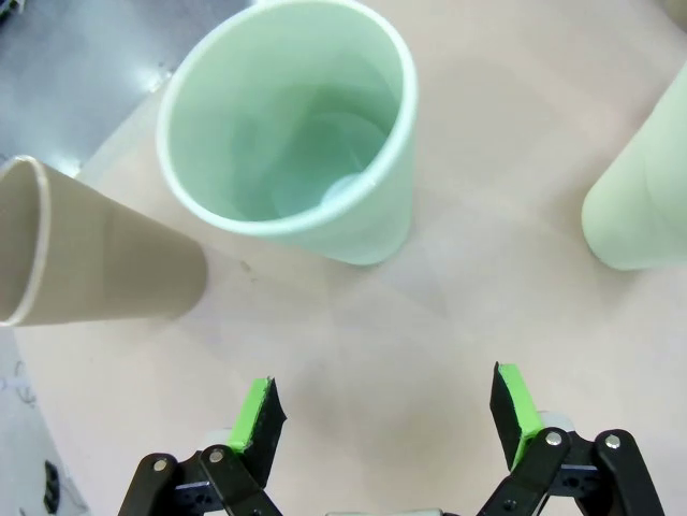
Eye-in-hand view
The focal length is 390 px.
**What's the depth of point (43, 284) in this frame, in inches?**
5.3 inches from the camera.

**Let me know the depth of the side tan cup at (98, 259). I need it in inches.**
Roughly 6.7 inches.

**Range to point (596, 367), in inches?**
It's roughly 8.6 inches from the lens.

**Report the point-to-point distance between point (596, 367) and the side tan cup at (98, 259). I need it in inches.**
Somewhere around 12.1 inches.

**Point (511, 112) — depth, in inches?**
About 10.0 inches from the camera.

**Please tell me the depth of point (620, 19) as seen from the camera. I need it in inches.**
Roughly 9.5 inches.

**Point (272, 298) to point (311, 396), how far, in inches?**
My estimate is 2.9 inches.

